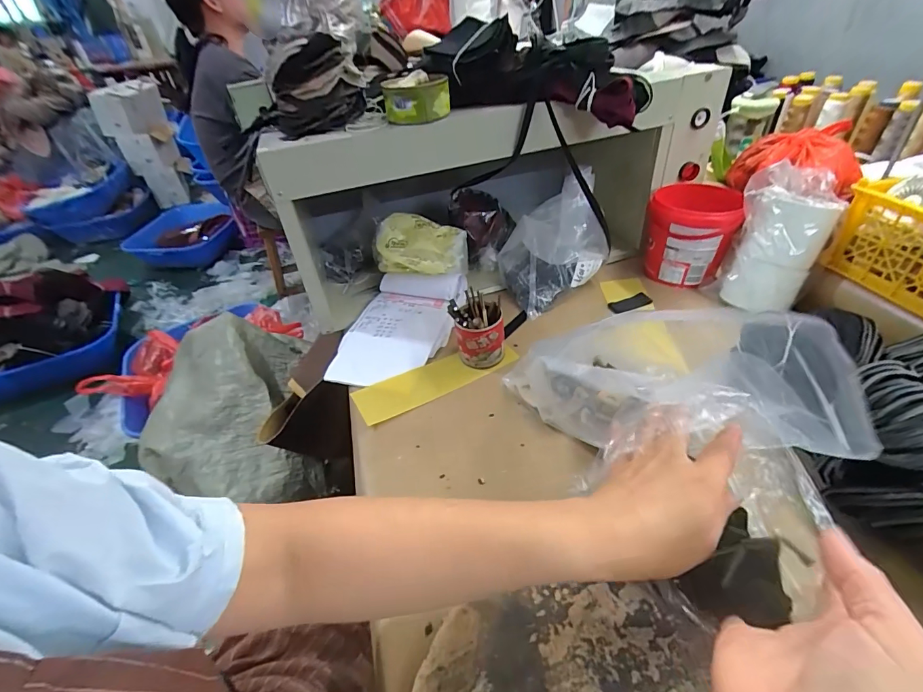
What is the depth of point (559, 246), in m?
0.640
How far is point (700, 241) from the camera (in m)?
0.626
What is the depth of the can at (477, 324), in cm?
58.1
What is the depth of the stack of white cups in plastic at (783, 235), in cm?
60.2
